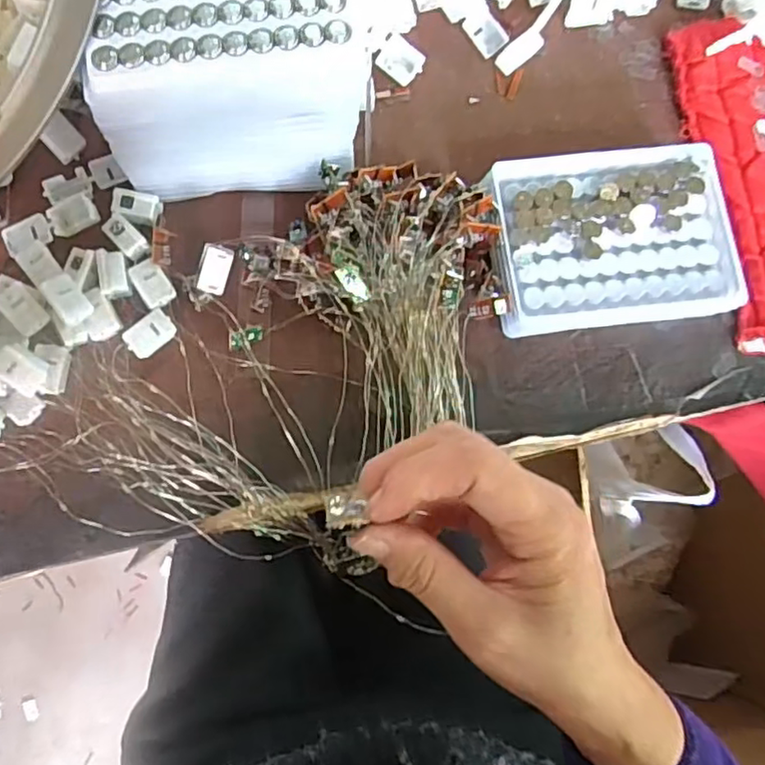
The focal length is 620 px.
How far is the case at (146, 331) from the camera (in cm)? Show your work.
Edges: (128, 350), (170, 318)
True size ≈ 3.0 cm
Size in the image = √((170 - 128)² + (350 - 318)²) = 53 px
Depth = focal length × true size / size in the image = 620 × 3.0 / 53 = 35.1 cm
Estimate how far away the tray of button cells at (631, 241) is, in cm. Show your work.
Edges: (501, 251), (731, 224)
True size ≈ 13.5 cm
Size in the image = √((731 - 501)² + (251 - 224)²) = 232 px
Depth = focal length × true size / size in the image = 620 × 13.5 / 232 = 36.1 cm
